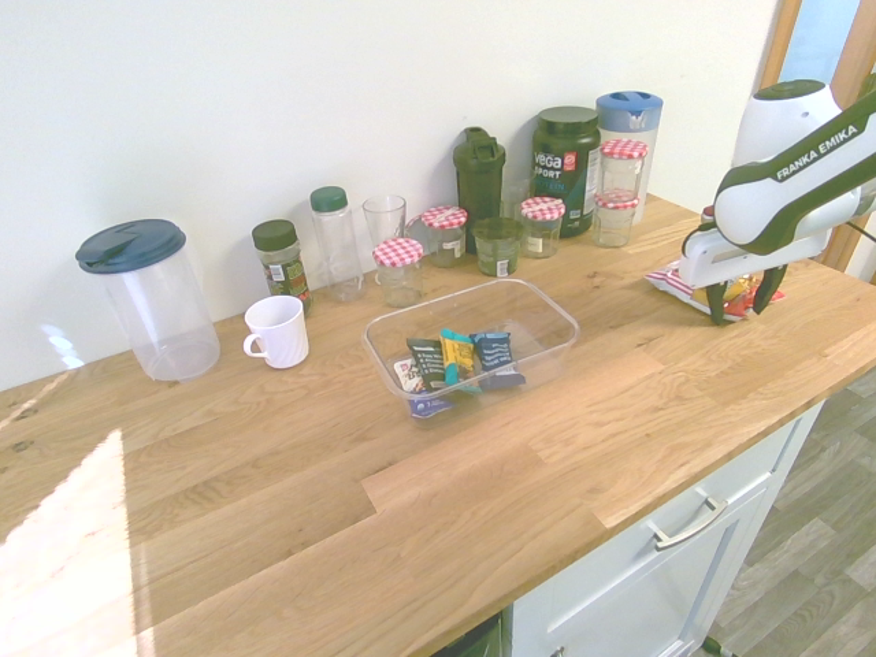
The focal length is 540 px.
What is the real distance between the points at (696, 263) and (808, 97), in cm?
22.2
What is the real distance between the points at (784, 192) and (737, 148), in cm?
17.0
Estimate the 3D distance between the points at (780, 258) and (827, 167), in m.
0.31
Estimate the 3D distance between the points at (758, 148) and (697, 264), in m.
0.16
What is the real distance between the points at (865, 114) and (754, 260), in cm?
33.2
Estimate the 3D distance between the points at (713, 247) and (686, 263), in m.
0.04
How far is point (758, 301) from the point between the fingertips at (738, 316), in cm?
3.6
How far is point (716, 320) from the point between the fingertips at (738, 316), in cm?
4.6
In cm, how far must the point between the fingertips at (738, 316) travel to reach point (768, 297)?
5.0
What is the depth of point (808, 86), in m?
0.58
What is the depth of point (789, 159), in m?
0.49
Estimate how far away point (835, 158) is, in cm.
45.6
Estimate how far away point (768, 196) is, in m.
0.53
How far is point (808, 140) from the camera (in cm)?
47.6
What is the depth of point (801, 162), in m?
0.48
